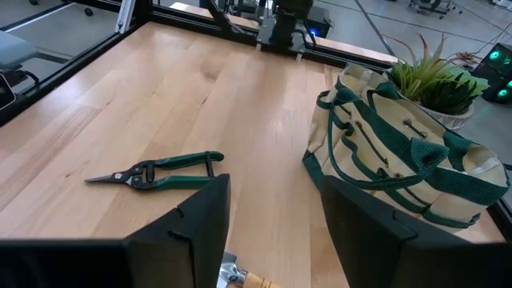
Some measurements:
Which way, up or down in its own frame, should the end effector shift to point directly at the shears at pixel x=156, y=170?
down
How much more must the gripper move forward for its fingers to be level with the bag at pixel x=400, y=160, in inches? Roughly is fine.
4 in
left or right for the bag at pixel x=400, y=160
right
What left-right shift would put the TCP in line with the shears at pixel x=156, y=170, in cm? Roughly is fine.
14 cm to the left
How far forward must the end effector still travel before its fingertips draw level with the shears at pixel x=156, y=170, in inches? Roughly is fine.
8 in
